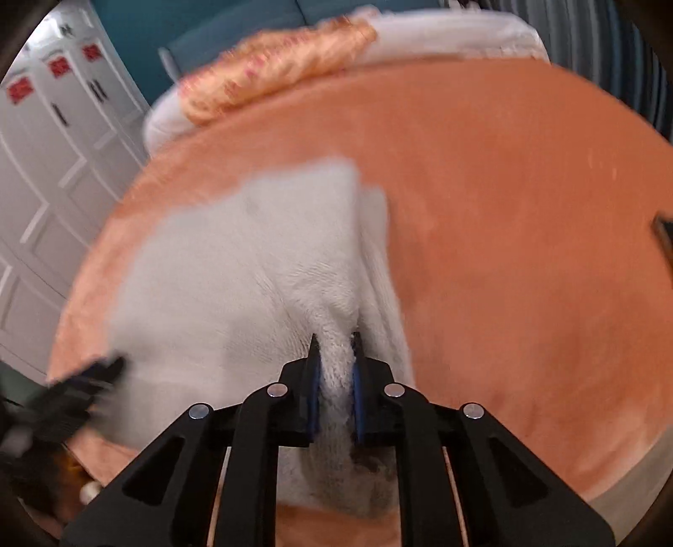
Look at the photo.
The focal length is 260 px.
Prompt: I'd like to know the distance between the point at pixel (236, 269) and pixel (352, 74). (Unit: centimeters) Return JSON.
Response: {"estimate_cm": 76.8}

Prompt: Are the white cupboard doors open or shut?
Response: Shut

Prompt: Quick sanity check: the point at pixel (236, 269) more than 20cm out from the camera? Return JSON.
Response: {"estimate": false}

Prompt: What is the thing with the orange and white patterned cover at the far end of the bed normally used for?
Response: It looks like a pillow, which is normally used to rest your head on.

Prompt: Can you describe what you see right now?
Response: My black gripper is pinching a pale, fuzzy cloth on a bed with an orange cover, with pillows at the far end and white cupboard doors to the left.

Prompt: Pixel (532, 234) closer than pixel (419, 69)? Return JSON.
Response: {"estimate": true}

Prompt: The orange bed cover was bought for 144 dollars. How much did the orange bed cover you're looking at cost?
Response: The orange bed cover cost 144 dollars.

